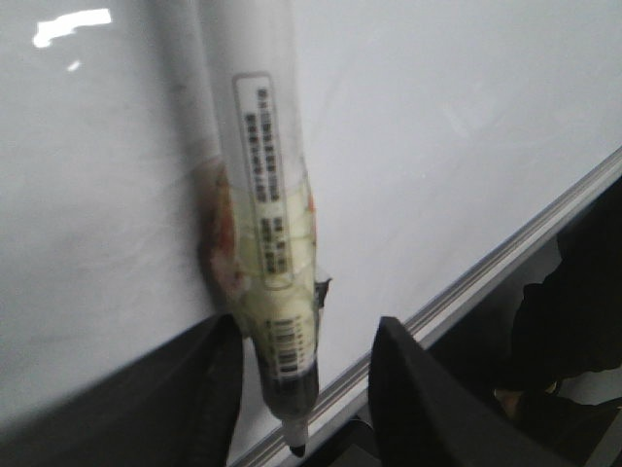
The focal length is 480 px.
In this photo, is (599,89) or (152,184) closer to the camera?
(152,184)

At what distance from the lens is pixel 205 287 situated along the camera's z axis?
12.0 centimetres

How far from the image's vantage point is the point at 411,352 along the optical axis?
94 mm

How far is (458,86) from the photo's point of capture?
161 mm

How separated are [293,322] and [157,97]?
55 mm

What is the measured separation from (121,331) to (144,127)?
47 millimetres

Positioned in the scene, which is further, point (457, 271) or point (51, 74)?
point (457, 271)

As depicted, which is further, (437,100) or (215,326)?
(437,100)

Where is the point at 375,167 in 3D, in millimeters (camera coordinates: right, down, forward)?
(20, -14, 148)

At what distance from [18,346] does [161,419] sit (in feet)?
0.14

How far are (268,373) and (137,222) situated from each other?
46mm

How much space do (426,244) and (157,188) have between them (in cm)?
11.4

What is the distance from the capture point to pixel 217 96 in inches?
3.33

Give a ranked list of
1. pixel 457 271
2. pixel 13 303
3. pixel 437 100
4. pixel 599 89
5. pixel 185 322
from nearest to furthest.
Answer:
pixel 13 303 < pixel 185 322 < pixel 437 100 < pixel 457 271 < pixel 599 89

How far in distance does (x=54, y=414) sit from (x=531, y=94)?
0.642 feet

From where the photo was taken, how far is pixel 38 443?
0.343 ft

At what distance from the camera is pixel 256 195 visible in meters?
0.09

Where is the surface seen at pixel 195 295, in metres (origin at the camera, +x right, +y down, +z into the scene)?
(-0.029, 0.020, 0.119)

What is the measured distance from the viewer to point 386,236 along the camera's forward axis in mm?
165

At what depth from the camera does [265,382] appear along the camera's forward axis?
0.12m

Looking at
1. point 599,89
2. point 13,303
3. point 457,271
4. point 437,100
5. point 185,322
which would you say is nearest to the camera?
point 13,303

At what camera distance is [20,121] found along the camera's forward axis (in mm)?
81

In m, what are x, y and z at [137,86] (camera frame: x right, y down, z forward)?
(-0.033, -0.024, 0.092)
